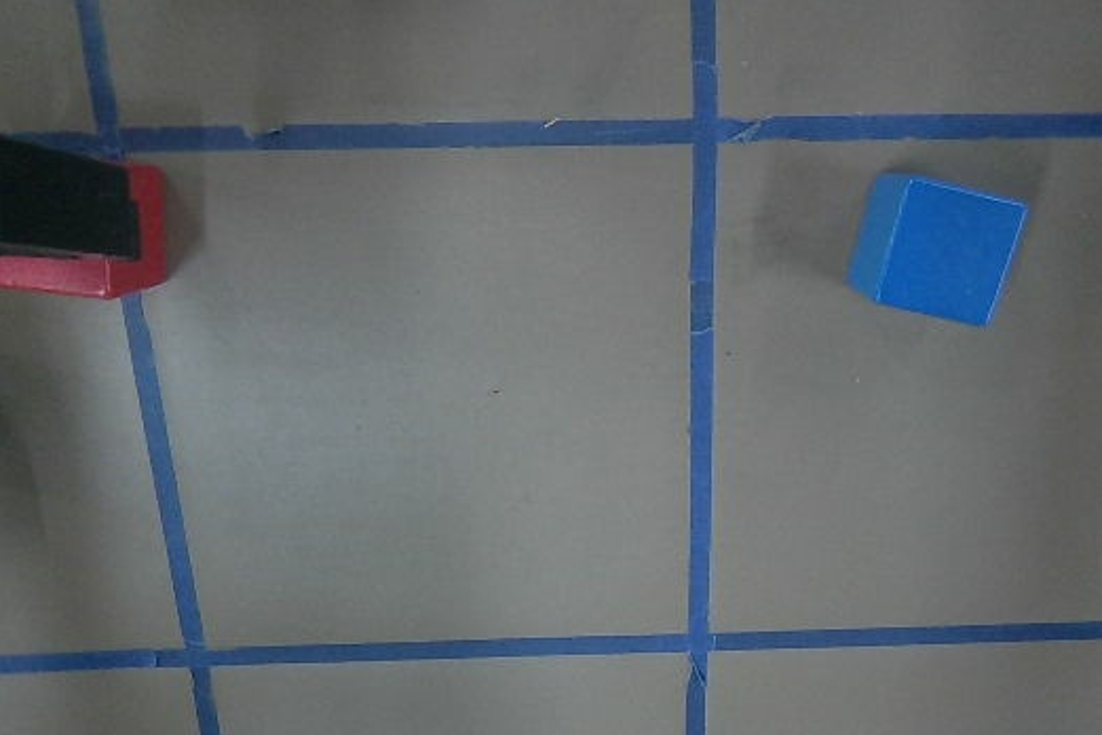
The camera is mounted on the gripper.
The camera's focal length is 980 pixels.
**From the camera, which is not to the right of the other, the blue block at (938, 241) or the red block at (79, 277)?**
The red block

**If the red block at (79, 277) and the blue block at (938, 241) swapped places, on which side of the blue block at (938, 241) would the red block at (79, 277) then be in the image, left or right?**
Right

